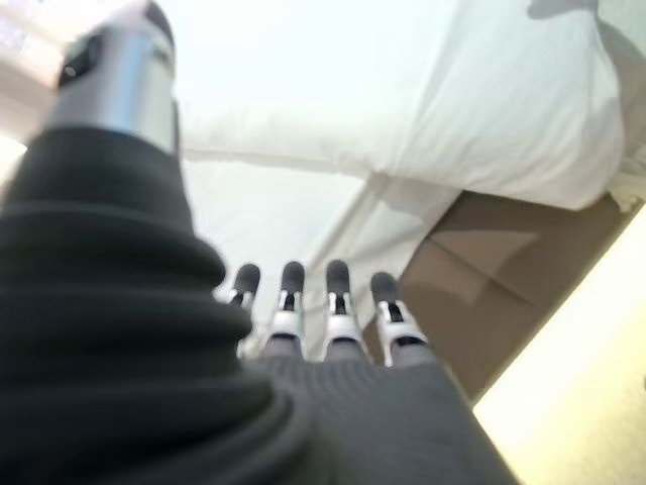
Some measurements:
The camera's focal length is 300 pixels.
### From the camera, how far is the spot at <574, 363>? A rough figure will do.
44 cm

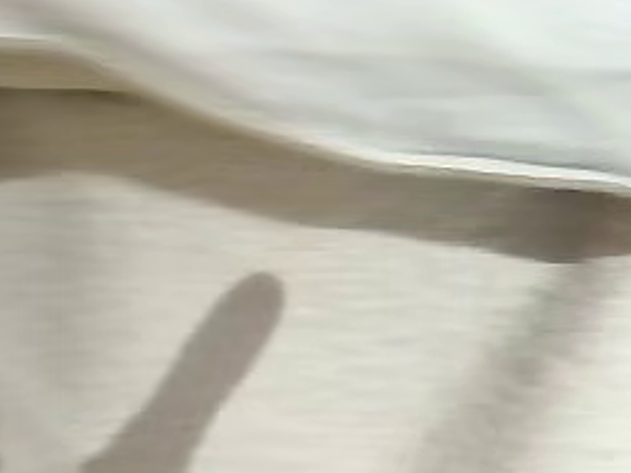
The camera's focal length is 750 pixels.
### From the camera, how far is the spot at <565, 306>? A rough figure will do.
19 cm

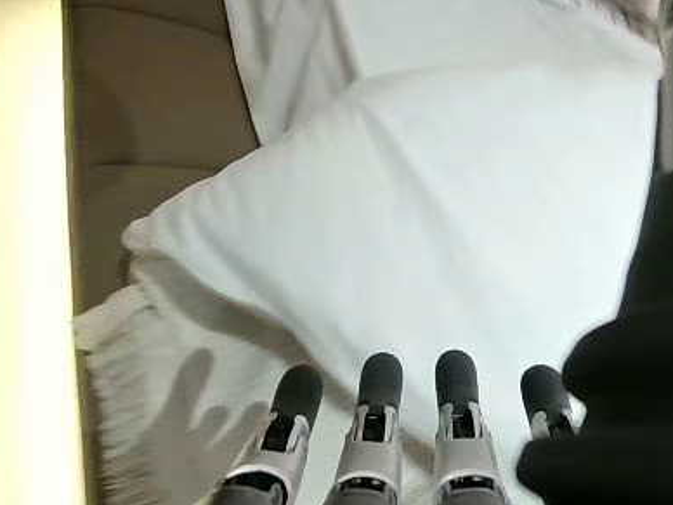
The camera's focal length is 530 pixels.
### From the camera, how far is the spot at <292, 334>? A rough figure will do.
35 cm

